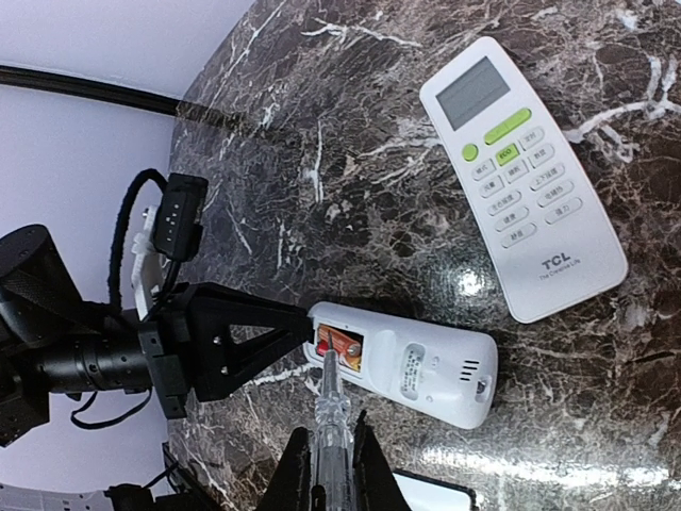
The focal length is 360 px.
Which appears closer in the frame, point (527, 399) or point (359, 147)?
point (527, 399)

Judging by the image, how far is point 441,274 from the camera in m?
0.188

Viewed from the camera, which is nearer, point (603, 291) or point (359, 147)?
point (603, 291)

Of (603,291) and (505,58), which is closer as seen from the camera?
(603,291)

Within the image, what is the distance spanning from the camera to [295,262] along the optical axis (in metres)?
0.292

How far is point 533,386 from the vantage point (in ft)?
0.464

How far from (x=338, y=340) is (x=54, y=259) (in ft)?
0.597

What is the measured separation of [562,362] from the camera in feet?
0.436

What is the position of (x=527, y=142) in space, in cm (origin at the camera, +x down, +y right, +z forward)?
(-4.9, 8.5, 13.7)

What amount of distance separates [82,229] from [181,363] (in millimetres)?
571

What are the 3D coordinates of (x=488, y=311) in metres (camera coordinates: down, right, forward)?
(0.027, 0.077, 0.165)

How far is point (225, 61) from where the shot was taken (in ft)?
1.599

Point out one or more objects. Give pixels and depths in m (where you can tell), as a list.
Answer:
- clear-handled screwdriver [329,410]
- TCL remote [521,181]: 0.140 m

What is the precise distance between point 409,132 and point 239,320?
15.5 cm

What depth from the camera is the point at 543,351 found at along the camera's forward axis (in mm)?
141

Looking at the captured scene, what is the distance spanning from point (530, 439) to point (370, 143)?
7.91 inches

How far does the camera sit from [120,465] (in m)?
0.551

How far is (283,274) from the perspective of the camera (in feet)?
1.000
